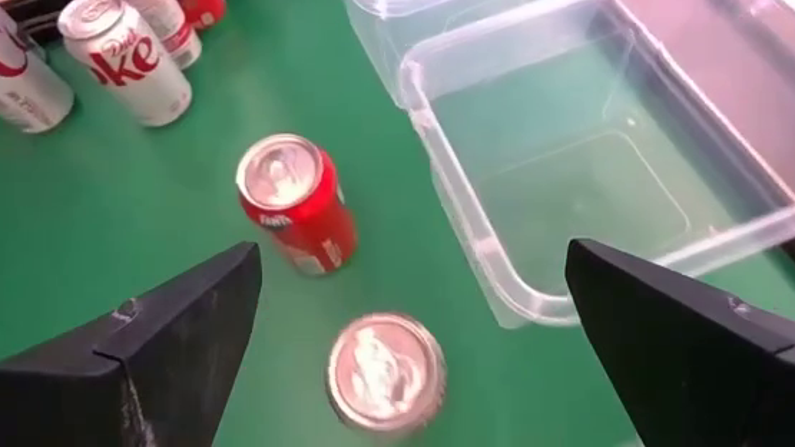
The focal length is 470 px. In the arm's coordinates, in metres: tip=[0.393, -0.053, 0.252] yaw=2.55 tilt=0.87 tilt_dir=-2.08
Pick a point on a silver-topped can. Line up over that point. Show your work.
Silver-topped can: at (386, 368)
Going straight down, the gripper lands at: (436, 366)
Offset right in the picture ≈ -0.026 m
Offset up in the picture ≈ -0.001 m
Picture right, in the arm's axes = (cos(yaw), sin(yaw)) = (cos(2.55), sin(2.55)) = (-0.830, 0.558)
Picture up, in the arm's axes = (-sin(yaw), cos(yaw)) = (-0.558, -0.830)
Move = offset right * picture right + offset up * picture up = -0.026 * (-0.830, 0.558) + (-0.001) * (-0.558, -0.830) = (0.022, -0.014) m
Goal = tip + move = (0.393, -0.053) + (0.022, -0.014) = (0.415, -0.067) m
Distance to move = sqrt(0.022^2 + (-0.014)^2) = 0.026 m
Lined up to begin with (within 0.02 m)? 0.026 >= 0.02, so no
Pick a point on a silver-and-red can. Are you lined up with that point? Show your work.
Silver-and-red can: at (290, 189)
Going straight down, the gripper lands at: (436, 366)
Offset right in the picture ≈ -0.084 m
Offset up in the picture ≈ 0.103 m
Picture right, in the arm's axes = (cos(yaw), sin(yaw)) = (cos(2.55), sin(2.55)) = (-0.830, 0.558)
Picture up, in the arm's axes = (-sin(yaw), cos(yaw)) = (-0.558, -0.830)
Move = offset right * picture right + offset up * picture up = -0.084 * (-0.830, 0.558) + 0.103 * (-0.558, -0.830) = (0.012, -0.132) m
Goal = tip + move = (0.393, -0.053) + (0.012, -0.132) = (0.405, -0.185) m
Distance to move = sqrt(0.012^2 + (-0.132)^2) = 0.133 m
Lined up (within 0.02 m)? 0.133 >= 0.02, so no
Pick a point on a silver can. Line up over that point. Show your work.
Silver can: at (108, 36)
Going straight down, the gripper lands at: (436, 366)
Offset right in the picture ≈ -0.252 m
Offset up in the picture ≈ 0.256 m
Picture right, in the arm's axes = (cos(yaw), sin(yaw)) = (cos(2.55), sin(2.55)) = (-0.830, 0.558)
Picture up, in the arm's axes = (-sin(yaw), cos(yaw)) = (-0.558, -0.830)
Move = offset right * picture right + offset up * picture up = -0.252 * (-0.830, 0.558) + 0.256 * (-0.558, -0.830) = (0.066, -0.353) m
Goal = tip + move = (0.393, -0.053) + (0.066, -0.353) = (0.459, -0.406) m
Distance to move = sqrt(0.066^2 + (-0.353)^2) = 0.359 m
Lined up to begin with (within 0.02 m)? 0.359 >= 0.02, so no
